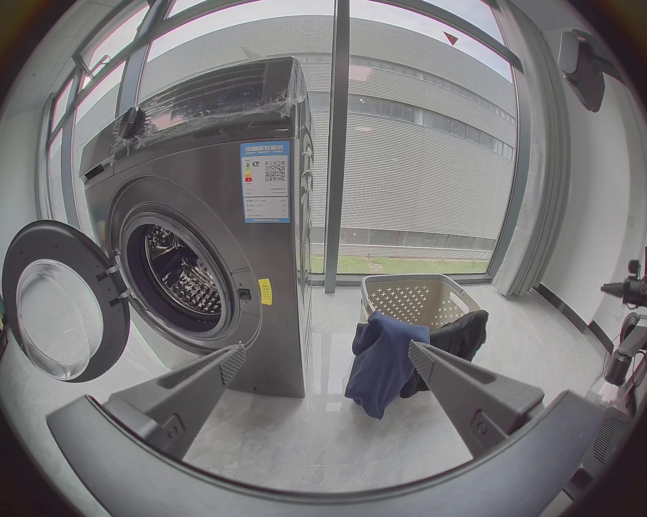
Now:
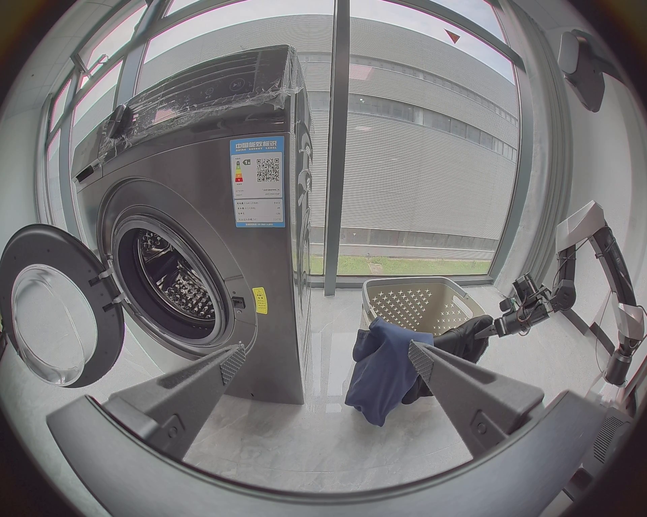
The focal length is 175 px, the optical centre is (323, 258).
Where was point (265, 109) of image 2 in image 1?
[273, 116]
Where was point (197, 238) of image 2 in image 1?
[207, 234]
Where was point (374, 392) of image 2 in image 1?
[373, 384]
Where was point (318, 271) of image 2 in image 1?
[319, 270]
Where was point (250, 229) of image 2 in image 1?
[258, 224]
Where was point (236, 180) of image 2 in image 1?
[245, 180]
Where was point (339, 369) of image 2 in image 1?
[339, 368]
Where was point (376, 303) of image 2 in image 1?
[375, 299]
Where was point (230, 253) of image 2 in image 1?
[239, 247]
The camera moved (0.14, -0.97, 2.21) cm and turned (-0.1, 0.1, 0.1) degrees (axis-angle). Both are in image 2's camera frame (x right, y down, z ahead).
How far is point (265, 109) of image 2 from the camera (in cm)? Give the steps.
Same point in image 1: (273, 116)
Lens distortion: too large to triangulate
Depth ≈ 15.1 cm
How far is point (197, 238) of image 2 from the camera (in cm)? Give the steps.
Same point in image 1: (207, 234)
Lens distortion: too large to triangulate
Depth ≈ 23.1 cm
